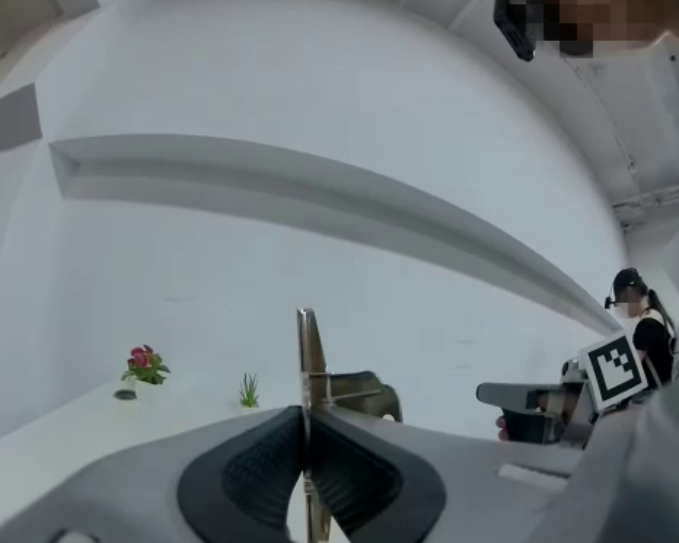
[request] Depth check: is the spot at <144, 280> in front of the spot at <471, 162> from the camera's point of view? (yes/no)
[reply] yes
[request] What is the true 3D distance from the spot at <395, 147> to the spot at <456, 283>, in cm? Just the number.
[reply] 56.6
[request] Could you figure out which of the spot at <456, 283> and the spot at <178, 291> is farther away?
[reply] spot at <456, 283>
